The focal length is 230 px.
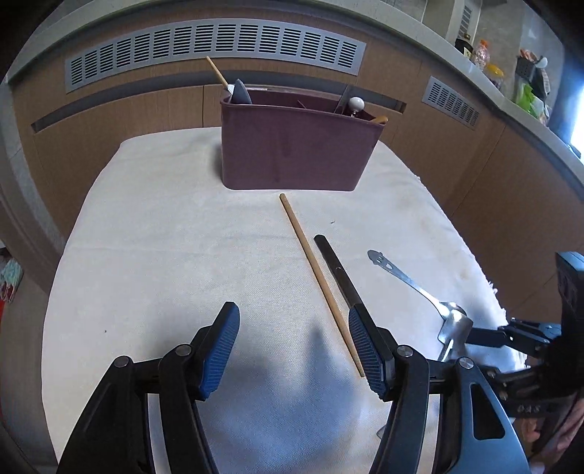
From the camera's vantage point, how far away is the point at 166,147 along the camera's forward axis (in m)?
0.298

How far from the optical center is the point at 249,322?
158 mm

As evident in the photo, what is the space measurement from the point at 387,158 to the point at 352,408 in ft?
1.354

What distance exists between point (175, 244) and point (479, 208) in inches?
34.64

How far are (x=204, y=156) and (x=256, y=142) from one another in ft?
0.401

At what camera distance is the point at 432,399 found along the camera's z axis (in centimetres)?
13.0

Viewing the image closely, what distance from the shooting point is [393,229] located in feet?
0.844

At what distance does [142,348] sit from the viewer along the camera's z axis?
12.5 cm

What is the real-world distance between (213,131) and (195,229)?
0.242m

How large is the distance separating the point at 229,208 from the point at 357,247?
0.141 metres

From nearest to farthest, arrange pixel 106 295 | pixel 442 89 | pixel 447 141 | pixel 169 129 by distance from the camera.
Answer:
pixel 106 295, pixel 169 129, pixel 442 89, pixel 447 141

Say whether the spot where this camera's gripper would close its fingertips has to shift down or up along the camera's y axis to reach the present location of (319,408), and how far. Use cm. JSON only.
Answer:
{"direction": "down", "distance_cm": 7.6}

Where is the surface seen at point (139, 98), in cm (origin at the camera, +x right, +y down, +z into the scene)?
(-27.9, -27.0, 26.8)

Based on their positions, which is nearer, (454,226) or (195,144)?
(195,144)

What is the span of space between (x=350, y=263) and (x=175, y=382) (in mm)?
184

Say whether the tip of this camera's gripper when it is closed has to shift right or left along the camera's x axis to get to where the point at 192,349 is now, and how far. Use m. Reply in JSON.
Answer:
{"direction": "left", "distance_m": 0.038}

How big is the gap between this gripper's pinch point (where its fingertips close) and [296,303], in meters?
0.047

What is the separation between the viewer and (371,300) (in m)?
0.189

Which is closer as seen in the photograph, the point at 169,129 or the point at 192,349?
the point at 192,349

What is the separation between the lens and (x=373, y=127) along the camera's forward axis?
216 millimetres

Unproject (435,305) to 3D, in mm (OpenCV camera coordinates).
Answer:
(150, 61, 195)

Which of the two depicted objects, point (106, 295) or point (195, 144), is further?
point (195, 144)

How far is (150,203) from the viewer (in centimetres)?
21.6

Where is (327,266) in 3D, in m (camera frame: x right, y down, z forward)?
(0.032, 0.018, 0.205)

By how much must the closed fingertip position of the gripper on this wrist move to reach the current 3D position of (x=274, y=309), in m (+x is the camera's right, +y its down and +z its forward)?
(-0.014, 0.014, 0.039)

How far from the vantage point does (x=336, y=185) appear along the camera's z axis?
0.916ft

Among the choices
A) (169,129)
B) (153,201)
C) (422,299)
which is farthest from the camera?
(169,129)
